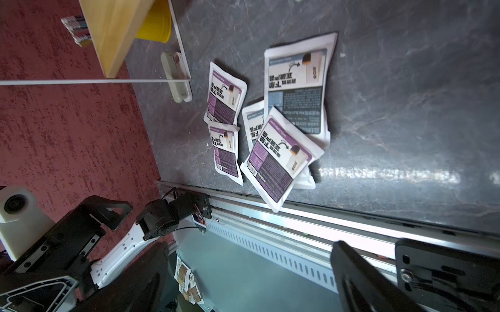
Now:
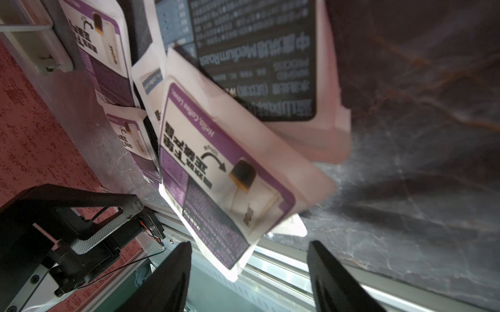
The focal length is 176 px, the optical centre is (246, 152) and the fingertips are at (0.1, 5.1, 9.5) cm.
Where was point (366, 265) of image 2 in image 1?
[341, 205]
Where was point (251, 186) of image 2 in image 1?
[297, 153]
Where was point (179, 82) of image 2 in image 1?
[274, 118]
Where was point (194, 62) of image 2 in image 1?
[281, 112]
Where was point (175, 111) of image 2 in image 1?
[270, 127]
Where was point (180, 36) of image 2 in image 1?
[277, 103]
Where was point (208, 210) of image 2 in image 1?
[274, 168]
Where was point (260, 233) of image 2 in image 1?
[298, 171]
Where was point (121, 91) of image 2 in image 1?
[228, 116]
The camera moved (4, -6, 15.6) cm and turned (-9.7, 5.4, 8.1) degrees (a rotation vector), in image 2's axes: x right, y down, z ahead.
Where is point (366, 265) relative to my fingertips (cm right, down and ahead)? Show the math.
Same point in image 1: (341, 205)
Lens distortion: small
Without the rotation = (341, 205) rotated by (9.7, -5.4, -8.1) degrees = (322, 161)
Shift in y = 161 - 265 = -104 px
Pixels from centre = 161 - 152 = 9 px
Depth = (focal length * move down - pixels from centre * move ahead) / shift = (176 * (-6) - 9 * 15.6) / (-104) = (-1056 - 140.4) / (-104) = -1196.4 / (-104) = 11.5 cm
Right of the camera ≈ 7.8 cm
Down from the camera ≈ 6.9 cm
Offset = (right, down, depth) - fingertips = (7.8, 6.9, 11.5) - (0.1, 5.1, 9.5) = (7.7, 1.8, 2.0) cm
Is that point where the fingertips would close? no
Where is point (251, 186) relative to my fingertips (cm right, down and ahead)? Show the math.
Same point in image 1: (297, 153)
Lens distortion: small
Without the rotation = (297, 153) rotated by (9.7, -5.4, -8.1) degrees = (278, 117)
Shift in y = 117 - 186 = -69 px
Pixels from centre = 117 - 152 = -35 px
Depth = (focal length * move down - pixels from centre * move ahead) / shift = (176 * (-6) - (-35) * 15.6) / (-69) = (-1056 - (-546)) / (-69) = -510 / (-69) = 7.4 cm
Right of the camera = (x - centre x) * depth / focal length = (251 - 246) * 7.4 / 176 = 0.2 cm
Down from the camera = (y - centre y) * depth / focal length = (186 - 152) * 7.4 / 176 = 1.4 cm
Offset = (right, down, depth) - fingertips = (0.2, 1.4, 7.4) - (0.1, 5.1, 9.5) = (0.1, -3.7, -2.1) cm
Is that point where the fingertips would close? no
